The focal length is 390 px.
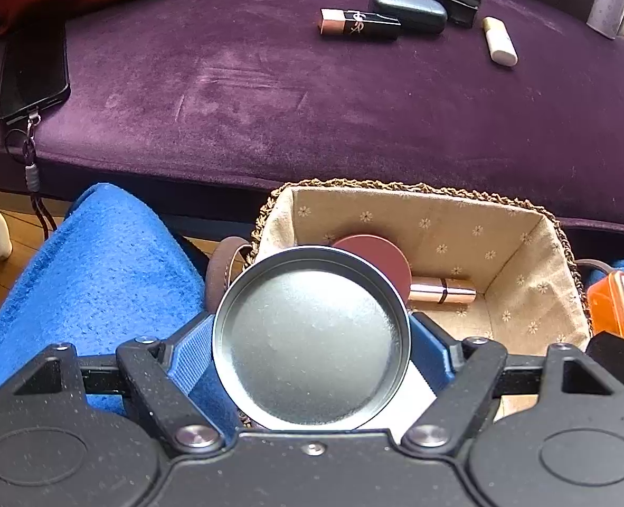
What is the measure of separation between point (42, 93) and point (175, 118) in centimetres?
13.7

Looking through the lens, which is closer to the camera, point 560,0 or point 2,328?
point 2,328

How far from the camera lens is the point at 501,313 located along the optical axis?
0.31 m

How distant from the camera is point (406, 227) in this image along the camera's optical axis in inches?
11.50

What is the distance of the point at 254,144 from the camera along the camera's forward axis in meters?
0.28

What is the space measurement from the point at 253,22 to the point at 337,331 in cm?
33.6

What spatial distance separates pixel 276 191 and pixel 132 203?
0.10m

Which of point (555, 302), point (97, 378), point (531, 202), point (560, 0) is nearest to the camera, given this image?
point (97, 378)

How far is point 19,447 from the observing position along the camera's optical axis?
4.9 cm

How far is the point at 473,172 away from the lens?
29.1cm

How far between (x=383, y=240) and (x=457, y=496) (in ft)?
0.80

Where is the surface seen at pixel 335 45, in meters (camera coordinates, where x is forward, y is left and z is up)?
(0.337, -0.022, 0.196)

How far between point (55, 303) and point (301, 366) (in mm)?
121

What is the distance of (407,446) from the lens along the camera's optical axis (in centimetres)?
5.9

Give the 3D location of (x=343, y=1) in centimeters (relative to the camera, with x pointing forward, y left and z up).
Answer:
(38.2, -3.6, 28.5)

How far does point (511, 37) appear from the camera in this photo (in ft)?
1.30

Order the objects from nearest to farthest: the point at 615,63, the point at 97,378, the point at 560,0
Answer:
the point at 97,378, the point at 615,63, the point at 560,0

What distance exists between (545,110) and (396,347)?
0.34 m

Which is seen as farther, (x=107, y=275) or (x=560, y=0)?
(x=560, y=0)

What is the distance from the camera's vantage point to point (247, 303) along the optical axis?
0.474ft

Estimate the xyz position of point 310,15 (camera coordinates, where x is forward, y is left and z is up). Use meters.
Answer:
(0.360, 0.002, 0.248)

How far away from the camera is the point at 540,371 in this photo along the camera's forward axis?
87 mm

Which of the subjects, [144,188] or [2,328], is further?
[144,188]
